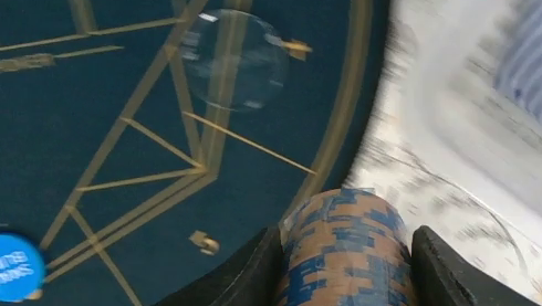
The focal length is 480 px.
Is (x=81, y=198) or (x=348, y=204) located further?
(x=81, y=198)

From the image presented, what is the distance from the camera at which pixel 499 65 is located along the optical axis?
0.31 meters

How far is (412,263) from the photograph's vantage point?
12.9 centimetres

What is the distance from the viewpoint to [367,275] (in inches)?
4.26

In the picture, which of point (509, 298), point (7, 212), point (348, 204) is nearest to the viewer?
point (509, 298)

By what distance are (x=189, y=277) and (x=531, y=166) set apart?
260mm

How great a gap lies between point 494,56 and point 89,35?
268 millimetres

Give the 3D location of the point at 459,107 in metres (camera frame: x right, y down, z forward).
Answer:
(0.131, -0.032, 0.317)

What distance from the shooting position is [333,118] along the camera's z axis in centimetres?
32.4

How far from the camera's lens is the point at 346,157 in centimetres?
32.8

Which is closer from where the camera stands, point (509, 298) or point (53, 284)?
point (509, 298)

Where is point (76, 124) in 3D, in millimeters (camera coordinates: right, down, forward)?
(-127, -19, 344)

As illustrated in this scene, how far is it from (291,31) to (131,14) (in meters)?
0.10

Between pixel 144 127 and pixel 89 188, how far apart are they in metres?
0.06

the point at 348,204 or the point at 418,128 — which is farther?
the point at 418,128

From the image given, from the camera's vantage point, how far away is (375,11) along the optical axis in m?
0.31

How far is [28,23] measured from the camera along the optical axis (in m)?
0.34

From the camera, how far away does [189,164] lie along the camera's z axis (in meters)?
0.34

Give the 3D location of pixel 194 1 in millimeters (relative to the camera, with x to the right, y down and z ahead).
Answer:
(-47, -96, 321)

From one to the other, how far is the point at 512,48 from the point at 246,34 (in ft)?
0.58

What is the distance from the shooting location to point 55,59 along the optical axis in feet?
1.11

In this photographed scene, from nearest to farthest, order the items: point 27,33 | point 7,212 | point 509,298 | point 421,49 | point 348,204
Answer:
point 509,298 → point 348,204 → point 421,49 → point 27,33 → point 7,212

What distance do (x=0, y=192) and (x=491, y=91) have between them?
345mm
